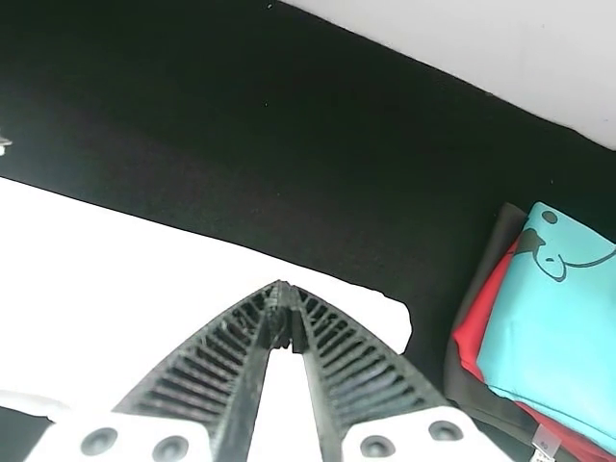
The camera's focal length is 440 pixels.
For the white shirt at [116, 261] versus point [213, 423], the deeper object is the white shirt at [116, 261].
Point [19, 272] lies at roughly 29.9 cm from the camera.
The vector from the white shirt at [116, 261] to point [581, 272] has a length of 32.4 cm.
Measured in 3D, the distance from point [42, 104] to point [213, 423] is 35.5 cm.
